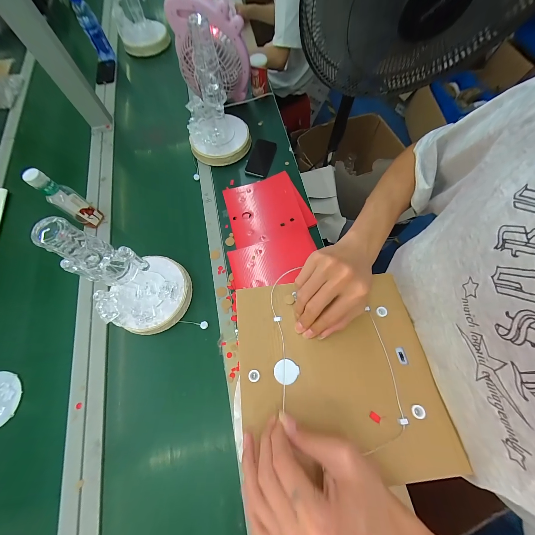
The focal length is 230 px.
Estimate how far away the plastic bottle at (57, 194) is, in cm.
65.7
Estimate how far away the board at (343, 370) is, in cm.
27.0
